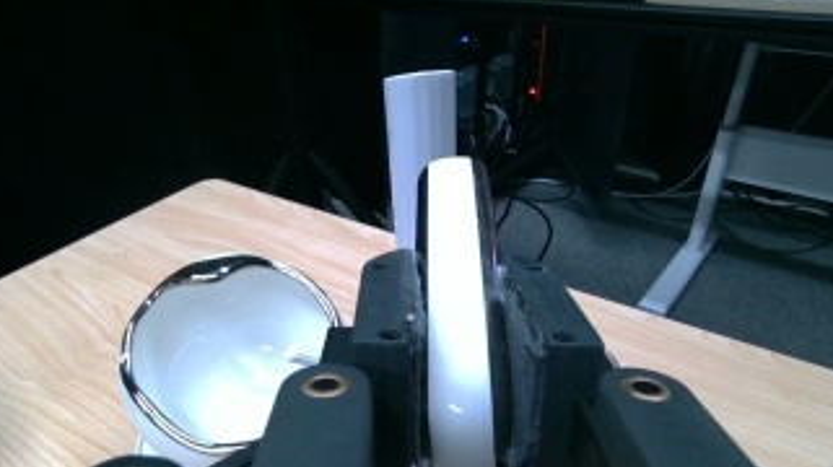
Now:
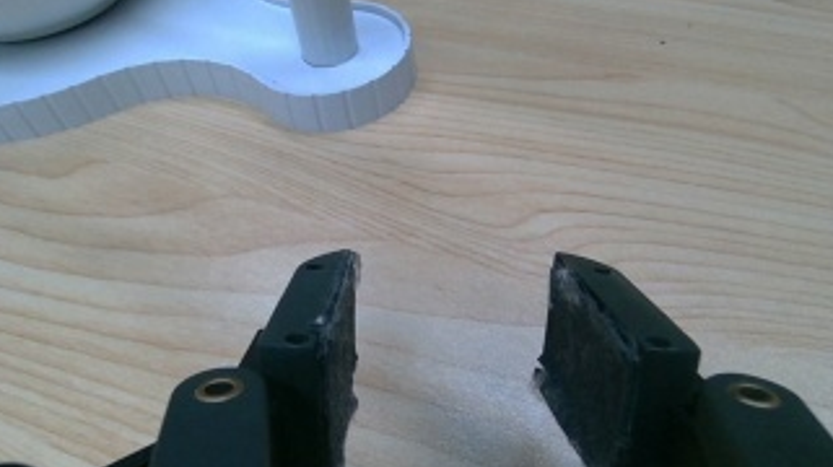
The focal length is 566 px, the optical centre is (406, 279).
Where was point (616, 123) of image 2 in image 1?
out of view
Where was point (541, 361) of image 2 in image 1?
out of view
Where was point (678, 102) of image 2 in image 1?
out of view
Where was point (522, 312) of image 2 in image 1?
out of view
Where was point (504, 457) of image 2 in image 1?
out of view
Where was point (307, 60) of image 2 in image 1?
out of view
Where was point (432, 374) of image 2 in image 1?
out of view
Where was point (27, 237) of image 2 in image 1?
out of view
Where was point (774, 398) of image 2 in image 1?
on the gripper
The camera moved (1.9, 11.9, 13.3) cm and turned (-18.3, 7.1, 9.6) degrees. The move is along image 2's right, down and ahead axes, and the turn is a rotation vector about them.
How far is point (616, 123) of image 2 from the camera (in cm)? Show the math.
Match in image 1: out of view, so can't triangulate
Depth by eye ≈ 18.3 cm
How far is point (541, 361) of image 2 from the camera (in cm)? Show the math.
Match in image 1: out of view, so can't triangulate
Depth by eye ≈ 13.5 cm
